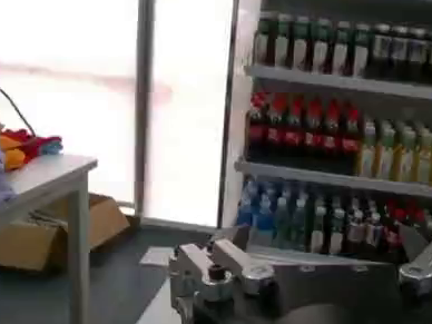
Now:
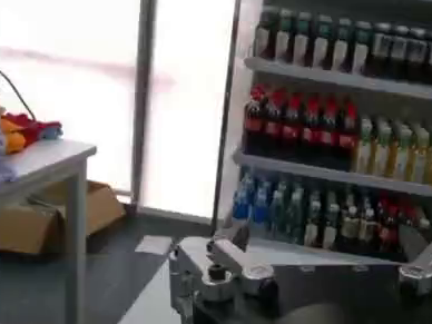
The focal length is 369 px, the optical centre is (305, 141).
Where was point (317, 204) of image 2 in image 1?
[322, 209]
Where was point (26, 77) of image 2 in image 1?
[25, 92]
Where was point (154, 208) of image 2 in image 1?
[158, 219]
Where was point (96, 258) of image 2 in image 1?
[100, 273]
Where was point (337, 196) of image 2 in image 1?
[343, 201]
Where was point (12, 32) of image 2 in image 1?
[9, 45]
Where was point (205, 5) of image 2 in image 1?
[202, 13]
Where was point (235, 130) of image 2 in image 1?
[237, 138]
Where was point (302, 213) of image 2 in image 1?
[307, 219]
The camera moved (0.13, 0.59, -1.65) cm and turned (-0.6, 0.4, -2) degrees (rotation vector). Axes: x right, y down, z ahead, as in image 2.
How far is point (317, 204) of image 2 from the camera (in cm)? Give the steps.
Same point in image 1: (322, 209)
Lens distortion: small
With the camera's turn undone = (322, 209) rotated by (0.6, -0.4, 2) degrees = (317, 206)
Shift in y = 206 - 204 = 2 px, too small to triangulate
Depth ≈ 143.4 cm
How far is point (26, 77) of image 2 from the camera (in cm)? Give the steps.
Same point in image 1: (25, 92)
Lens distortion: small
With the camera's turn undone = (25, 92) rotated by (0.6, -0.4, 2) degrees = (22, 78)
Shift in x = 22 - 26 = -4 px, too small to triangulate
Depth ≈ 205.0 cm
